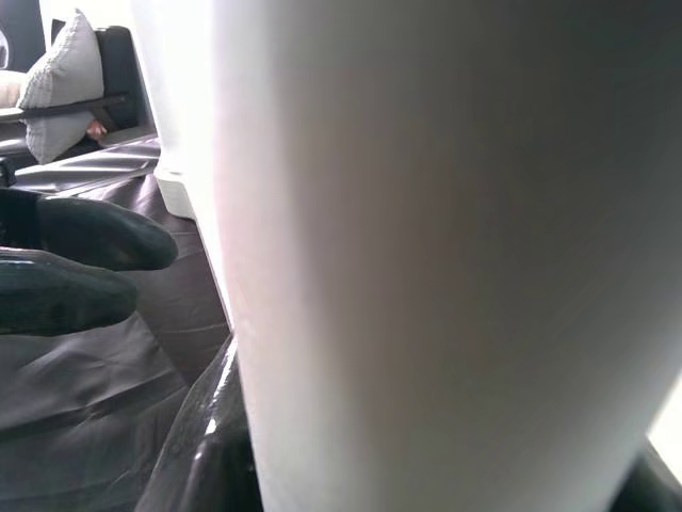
What's the as-the-crow-flies distance from pixel (x=36, y=277) to pixel (x=241, y=98)? Use centimetres. No need to be exact. Don't use digits.
Ten centimetres
What's the as-the-crow-flies distance from pixel (x=165, y=395) to pixel (x=304, y=42)? Use centimetres. No need to be exact. Don't use digits.
Nineteen centimetres
What's the as-the-crow-flies distance from pixel (x=52, y=65) to pixel (x=669, y=78)? Use centimetres. No need to be exact. Don't use digits.
One hundred seventeen centimetres
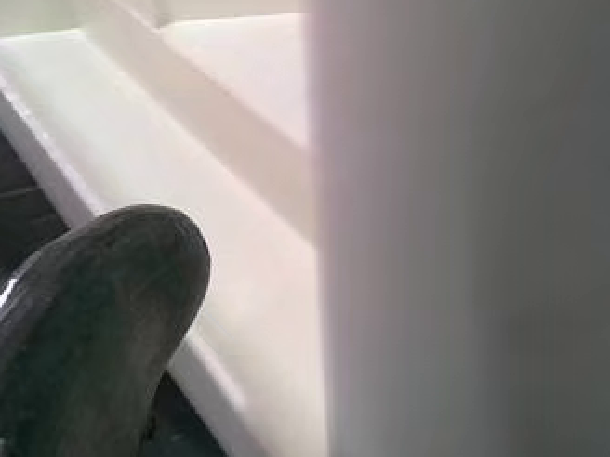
What's the as-the-crow-flies distance from pixel (x=64, y=370) to pixel (x=170, y=353)? Use centimetres. No need to be exact. Don't use digits.
Three centimetres
What's the as-the-crow-flies distance from pixel (x=53, y=28) to pixel (x=106, y=216)? Use centimetres. No need to be exact. Don't use digits.
Twenty-two centimetres
What's the as-the-crow-flies distance from pixel (x=30, y=311) to pixel (x=105, y=272)? Use centimetres. No need to be exact. Don't use digits.
One centimetre
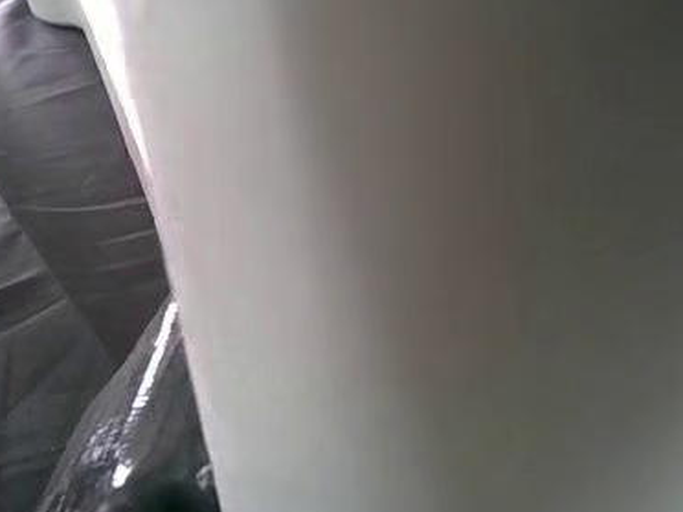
What's the as-the-crow-flies distance from pixel (x=109, y=232) to pixel (x=89, y=138)? Use centimetres. No need to be exact. Don't use digits.
Six centimetres
What's the as-the-crow-flies distance from pixel (x=112, y=290) to pixel (x=76, y=213)? Use centimetres. No need to be exact. Don't use digits.
Four centimetres
What's the as-the-crow-flies distance from pixel (x=680, y=274) to pixel (x=35, y=211)? Use centimetres. No need to be exact. Don't use digits.
Twenty centimetres
